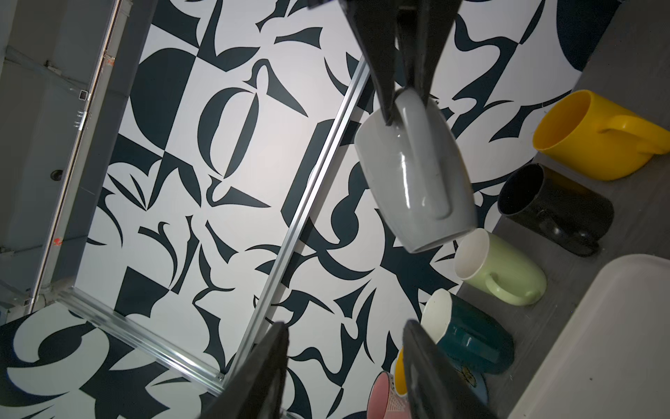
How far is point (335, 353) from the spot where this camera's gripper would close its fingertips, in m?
0.634

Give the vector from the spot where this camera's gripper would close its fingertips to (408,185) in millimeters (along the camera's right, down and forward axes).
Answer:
(44, -60, 61)

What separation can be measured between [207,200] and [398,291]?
21.48 inches

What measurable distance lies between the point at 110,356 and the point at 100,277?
20.7cm

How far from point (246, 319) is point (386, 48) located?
709 mm

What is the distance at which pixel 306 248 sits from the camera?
61.2 cm

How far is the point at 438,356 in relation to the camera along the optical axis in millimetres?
72

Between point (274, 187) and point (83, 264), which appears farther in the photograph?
point (83, 264)

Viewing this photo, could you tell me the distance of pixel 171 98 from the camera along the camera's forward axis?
1.978 ft

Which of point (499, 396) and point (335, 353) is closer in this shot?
point (499, 396)

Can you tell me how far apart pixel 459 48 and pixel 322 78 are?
1.038 feet

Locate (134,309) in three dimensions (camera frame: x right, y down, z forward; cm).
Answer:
(-61.0, 29.8, 68.2)

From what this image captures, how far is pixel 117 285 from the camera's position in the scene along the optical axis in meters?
0.681

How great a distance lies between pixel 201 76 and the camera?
588mm

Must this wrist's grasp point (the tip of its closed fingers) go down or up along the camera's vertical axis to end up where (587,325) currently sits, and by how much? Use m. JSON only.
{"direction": "down", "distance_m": 0.084}

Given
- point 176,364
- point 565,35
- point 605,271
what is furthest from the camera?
point 176,364

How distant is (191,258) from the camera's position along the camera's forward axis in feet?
2.106

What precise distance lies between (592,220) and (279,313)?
25.64 inches

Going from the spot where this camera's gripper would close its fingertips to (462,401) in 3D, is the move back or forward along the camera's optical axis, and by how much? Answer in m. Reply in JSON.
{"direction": "back", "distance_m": 0.037}

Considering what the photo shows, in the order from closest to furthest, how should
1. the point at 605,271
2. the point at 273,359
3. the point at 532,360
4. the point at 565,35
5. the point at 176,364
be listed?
the point at 273,359
the point at 605,271
the point at 532,360
the point at 565,35
the point at 176,364

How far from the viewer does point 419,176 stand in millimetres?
150

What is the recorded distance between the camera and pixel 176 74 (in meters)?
0.595

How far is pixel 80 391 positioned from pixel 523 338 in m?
0.986

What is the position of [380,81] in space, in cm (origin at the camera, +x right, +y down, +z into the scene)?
(2.1, -6.2, 13.2)

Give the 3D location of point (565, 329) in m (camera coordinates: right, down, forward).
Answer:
(0.261, 0.143, 0.276)

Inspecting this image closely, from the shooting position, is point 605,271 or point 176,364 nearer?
point 605,271

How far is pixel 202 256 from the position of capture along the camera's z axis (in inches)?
25.10
